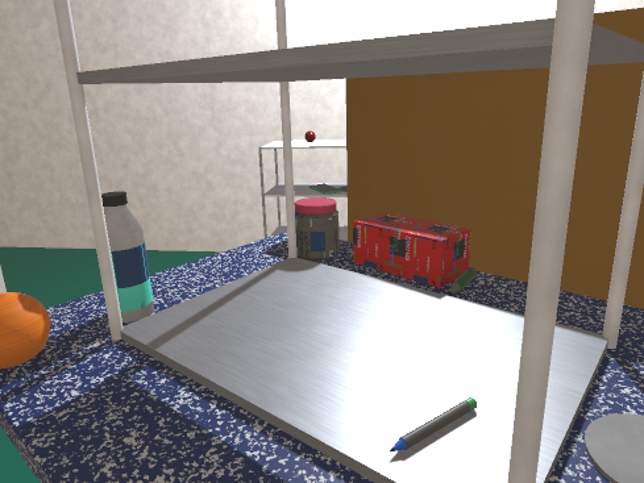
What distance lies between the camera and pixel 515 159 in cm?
85.1

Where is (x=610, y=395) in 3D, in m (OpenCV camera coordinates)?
(0.262, 0.140, 0.440)

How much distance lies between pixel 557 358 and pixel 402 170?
59.8 cm

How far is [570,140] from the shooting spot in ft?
0.685

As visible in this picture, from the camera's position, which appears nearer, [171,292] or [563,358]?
[563,358]

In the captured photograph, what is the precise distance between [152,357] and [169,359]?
34 mm

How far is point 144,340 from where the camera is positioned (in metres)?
0.537

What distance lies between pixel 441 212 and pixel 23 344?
755 millimetres

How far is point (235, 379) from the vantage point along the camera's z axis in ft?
1.505

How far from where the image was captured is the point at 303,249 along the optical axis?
2.628 ft

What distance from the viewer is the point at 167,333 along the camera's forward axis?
0.550m

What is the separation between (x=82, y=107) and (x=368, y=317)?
39.1 centimetres

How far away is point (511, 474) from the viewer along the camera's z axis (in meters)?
0.269

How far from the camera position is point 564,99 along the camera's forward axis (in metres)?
0.204

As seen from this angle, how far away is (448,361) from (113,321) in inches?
14.87

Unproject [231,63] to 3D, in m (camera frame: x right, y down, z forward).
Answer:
(-0.064, -0.126, 0.333)

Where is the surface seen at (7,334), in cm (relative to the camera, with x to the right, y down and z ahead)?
(-31.8, 9.4, 47.6)

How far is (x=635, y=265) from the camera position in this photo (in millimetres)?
768

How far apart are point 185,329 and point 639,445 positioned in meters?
0.449
